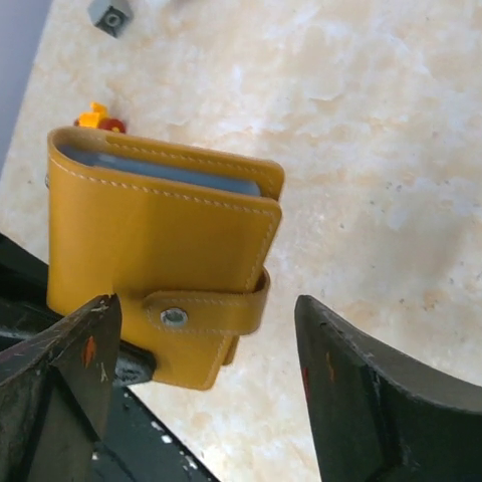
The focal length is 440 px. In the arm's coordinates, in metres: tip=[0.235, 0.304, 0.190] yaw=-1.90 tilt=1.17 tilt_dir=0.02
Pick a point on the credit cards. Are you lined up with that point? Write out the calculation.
Credit cards: at (162, 171)
Where the gripper would land if lowered straight down: (205, 303)
Offset right in the picture ≈ 0.006 m (as if seen from straight overhead; perspective puts the point's pixel left of the landing spot)
Offset up in the picture ≈ 0.038 m
Picture right, in the arm's axes = (cos(yaw), sin(yaw)) = (cos(-1.90), sin(-1.90)) = (-0.323, -0.946)
Picture up, in the arm's axes = (-sin(yaw), cos(yaw)) = (0.946, -0.323)
Move = offset right × picture right + offset up × picture up = 0.006 × (-0.323, -0.946) + 0.038 × (0.946, -0.323) = (0.034, -0.018) m
New position = tip + move = (0.235, 0.304) + (0.034, -0.018) = (0.269, 0.286) m
Length of the move = √(0.034² + (-0.018)²) = 0.038 m
Lined up (within 0.02 m)? 0.038 ≥ 0.02, so no
